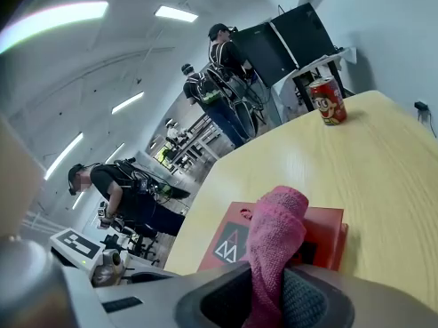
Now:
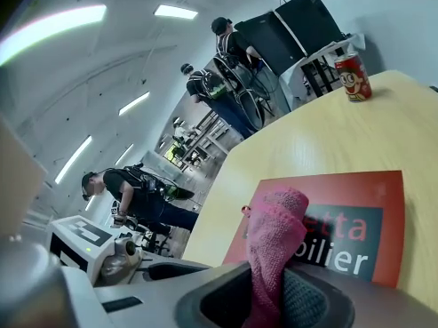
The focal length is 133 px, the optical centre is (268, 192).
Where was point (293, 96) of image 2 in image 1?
[284, 106]
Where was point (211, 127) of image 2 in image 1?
[203, 131]
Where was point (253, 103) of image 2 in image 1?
[246, 111]
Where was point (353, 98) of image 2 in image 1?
[327, 121]
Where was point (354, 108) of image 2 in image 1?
[327, 132]
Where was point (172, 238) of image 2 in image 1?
[159, 242]
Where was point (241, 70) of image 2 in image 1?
[235, 83]
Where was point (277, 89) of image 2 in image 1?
[269, 99]
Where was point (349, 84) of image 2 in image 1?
[323, 108]
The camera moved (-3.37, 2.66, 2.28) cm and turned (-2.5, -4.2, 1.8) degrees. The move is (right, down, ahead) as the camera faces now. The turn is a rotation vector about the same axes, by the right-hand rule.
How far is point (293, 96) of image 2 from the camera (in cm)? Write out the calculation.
In image 1: (284, 106)
Lens distortion: too large to triangulate
Depth ≈ 127.1 cm
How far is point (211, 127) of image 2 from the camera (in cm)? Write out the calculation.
In image 1: (203, 131)
Lens distortion: too large to triangulate
Depth ≈ 238.8 cm
